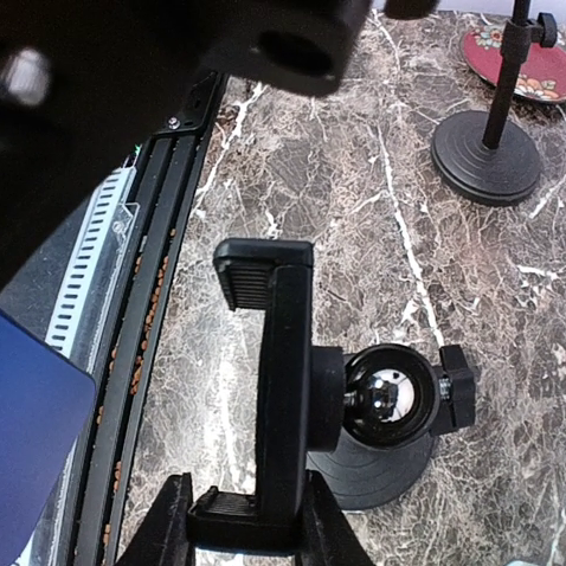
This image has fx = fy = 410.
Going 20cm along the direction the fingers point: short of the clamp stand located at (494, 168) still? (yes/no)
Yes
For the clamp stand located at (494, 168), what's the left/right correction for the gripper? Report lengths in centimetres. Just the number. Count right as positive.
22.3
